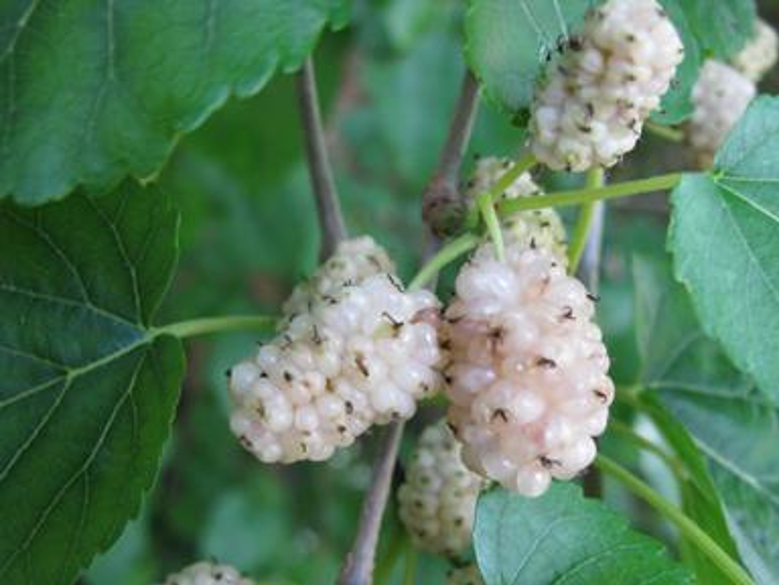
Check whether the distance from the camera to the white mulberry seen at 524,370 is below 10 centimetres. (yes/no) -> No.
The spot at 469,352 from the white mulberry seen at 524,370, distance? Give it in cm. -> 0.7 centimetres.
Can you tell how far the spot at 469,352 is from the camera? Give it in cm. -> 19.6 centimetres.
depth of the spot at 522,321
Give it in cm. -> 19.3 centimetres.
How far away does the spot at 126,141 sit from the point where this was shot? Give it in cm. -> 20.4 centimetres.
If you stretched a string from the spot at 55,401 straight to the spot at 522,321, how long would it be? Give it in cm. -> 6.3 centimetres.
What is the depth value of the spot at 55,401? Give it in cm. -> 22.7 centimetres.
